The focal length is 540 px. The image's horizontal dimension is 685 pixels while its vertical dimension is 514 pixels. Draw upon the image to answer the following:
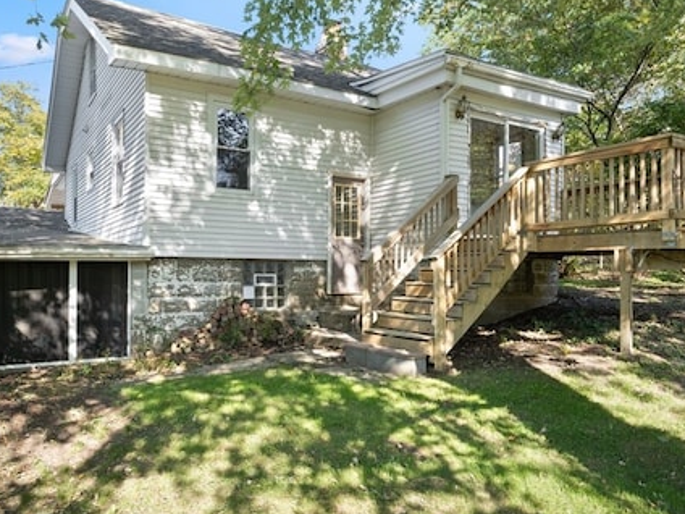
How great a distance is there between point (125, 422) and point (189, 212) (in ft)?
14.8

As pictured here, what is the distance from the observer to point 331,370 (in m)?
6.70

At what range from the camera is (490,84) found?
932 centimetres

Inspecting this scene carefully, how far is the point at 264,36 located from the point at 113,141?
4533mm

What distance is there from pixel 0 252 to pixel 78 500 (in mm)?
4896

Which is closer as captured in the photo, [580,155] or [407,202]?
[580,155]

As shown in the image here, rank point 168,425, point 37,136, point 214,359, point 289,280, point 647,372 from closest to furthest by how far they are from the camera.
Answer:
point 168,425 < point 647,372 < point 214,359 < point 289,280 < point 37,136

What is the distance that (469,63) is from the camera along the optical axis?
8798mm

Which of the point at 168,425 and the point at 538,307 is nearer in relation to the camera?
the point at 168,425

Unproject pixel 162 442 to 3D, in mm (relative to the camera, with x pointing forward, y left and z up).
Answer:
(4381, 1526, -1564)

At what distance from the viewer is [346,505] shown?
3.62 m

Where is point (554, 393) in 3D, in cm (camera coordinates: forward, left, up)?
(584, -228, -148)

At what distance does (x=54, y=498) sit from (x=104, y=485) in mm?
331

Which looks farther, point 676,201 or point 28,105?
point 28,105

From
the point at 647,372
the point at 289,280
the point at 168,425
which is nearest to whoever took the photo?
the point at 168,425

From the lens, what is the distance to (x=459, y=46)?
1764 centimetres

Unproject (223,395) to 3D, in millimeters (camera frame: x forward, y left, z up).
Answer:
(5524, 1258, -1459)

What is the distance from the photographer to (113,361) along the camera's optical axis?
7.91m

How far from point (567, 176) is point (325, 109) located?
454 centimetres

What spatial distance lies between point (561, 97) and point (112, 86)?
27.8 ft

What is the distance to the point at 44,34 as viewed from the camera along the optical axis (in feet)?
16.4

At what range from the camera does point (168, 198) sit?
27.8 ft

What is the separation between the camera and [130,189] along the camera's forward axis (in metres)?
9.16
